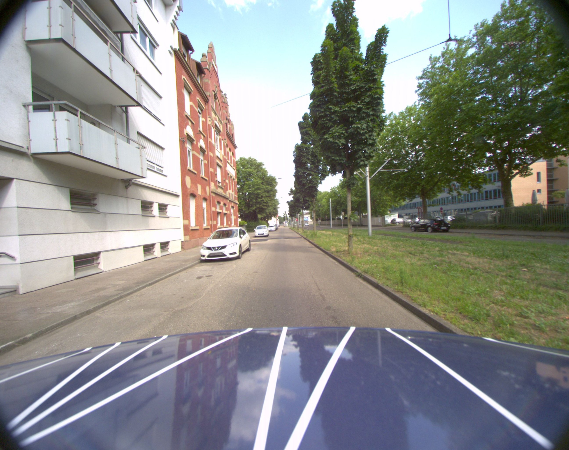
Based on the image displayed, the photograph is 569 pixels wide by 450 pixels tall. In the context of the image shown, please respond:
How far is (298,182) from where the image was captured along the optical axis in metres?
18.0

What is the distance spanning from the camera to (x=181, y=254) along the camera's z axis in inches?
475

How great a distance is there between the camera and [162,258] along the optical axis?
10.4m

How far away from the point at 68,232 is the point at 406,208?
3058 inches

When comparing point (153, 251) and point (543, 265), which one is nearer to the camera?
point (543, 265)

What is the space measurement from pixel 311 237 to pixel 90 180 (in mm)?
14757

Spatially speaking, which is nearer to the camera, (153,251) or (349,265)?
(349,265)

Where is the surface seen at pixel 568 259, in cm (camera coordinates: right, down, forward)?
(883, 101, 624)

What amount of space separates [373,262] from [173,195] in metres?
11.2

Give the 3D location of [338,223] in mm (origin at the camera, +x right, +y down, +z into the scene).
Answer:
(19184, -1418, 71932)

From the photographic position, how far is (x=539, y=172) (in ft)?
122

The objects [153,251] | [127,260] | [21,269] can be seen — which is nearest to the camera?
[21,269]

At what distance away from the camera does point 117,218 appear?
7778 millimetres

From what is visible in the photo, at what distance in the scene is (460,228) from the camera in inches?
869

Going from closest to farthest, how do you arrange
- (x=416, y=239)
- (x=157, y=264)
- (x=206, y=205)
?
(x=157, y=264)
(x=416, y=239)
(x=206, y=205)

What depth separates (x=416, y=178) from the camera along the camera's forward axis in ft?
95.7

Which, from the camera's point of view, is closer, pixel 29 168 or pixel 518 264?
pixel 29 168

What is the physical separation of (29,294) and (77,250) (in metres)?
1.59

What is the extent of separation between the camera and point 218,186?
19.6 m

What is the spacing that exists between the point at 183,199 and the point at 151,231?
145 inches

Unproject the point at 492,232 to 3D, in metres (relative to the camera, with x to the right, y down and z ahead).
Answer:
(17.97, 0.45, 17.34)

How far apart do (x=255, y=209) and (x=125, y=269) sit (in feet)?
115

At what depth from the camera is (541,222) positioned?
1621cm
